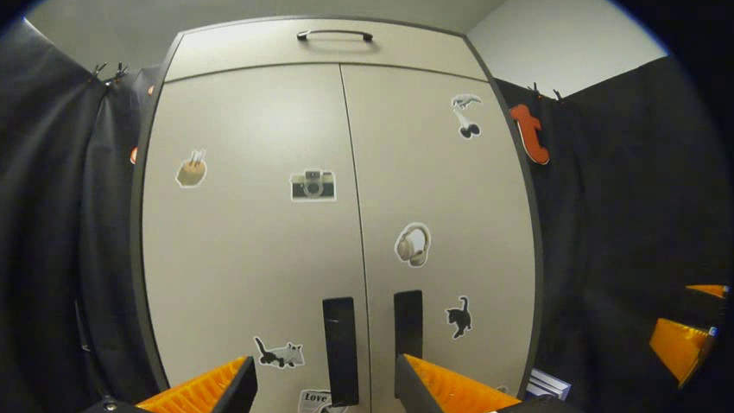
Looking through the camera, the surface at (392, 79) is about 34.1 cm away.
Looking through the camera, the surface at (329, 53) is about 33.6 cm away.
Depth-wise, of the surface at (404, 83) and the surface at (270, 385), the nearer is the surface at (270, 385).
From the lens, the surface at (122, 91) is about 50.8 cm away.
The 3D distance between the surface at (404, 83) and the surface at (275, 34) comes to 21.2 cm.
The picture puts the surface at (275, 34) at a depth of 32.9 cm.
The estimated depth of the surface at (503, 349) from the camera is 30.1 cm.
